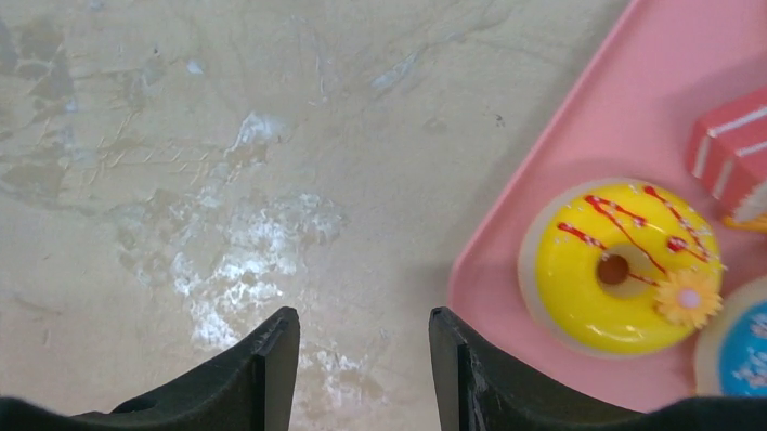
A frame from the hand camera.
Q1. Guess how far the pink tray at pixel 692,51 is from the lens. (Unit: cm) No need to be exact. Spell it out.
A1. eighteen centimetres

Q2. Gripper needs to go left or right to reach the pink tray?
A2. right

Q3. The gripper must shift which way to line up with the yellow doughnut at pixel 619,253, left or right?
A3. right

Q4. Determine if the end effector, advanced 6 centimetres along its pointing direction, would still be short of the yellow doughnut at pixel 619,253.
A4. no

